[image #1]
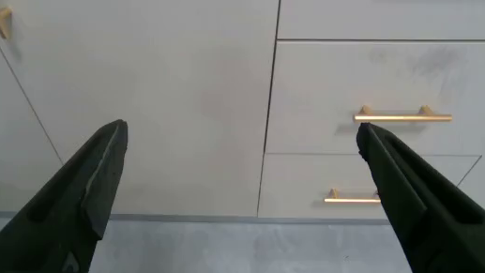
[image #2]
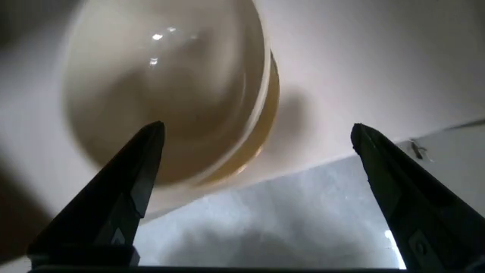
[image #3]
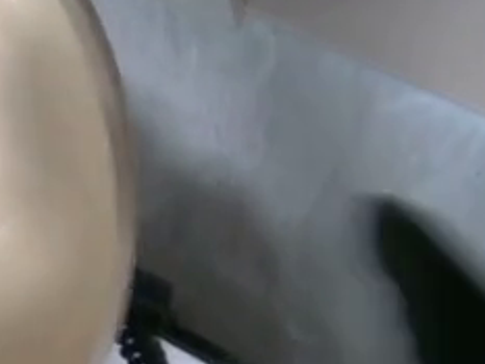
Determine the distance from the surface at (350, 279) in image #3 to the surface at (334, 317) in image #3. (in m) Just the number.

0.039

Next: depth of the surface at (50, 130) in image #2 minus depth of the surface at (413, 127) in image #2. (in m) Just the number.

0.087

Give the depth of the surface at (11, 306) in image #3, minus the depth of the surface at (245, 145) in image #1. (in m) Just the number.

-0.470

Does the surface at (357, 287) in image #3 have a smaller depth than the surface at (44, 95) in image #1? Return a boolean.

false

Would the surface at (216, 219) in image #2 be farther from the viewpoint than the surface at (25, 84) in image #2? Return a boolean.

true

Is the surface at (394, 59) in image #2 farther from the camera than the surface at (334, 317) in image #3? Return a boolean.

false

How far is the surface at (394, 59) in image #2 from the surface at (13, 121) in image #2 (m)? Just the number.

0.361

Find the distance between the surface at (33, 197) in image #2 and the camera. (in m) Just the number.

0.251

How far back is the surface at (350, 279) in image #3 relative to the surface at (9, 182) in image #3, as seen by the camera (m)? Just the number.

0.526

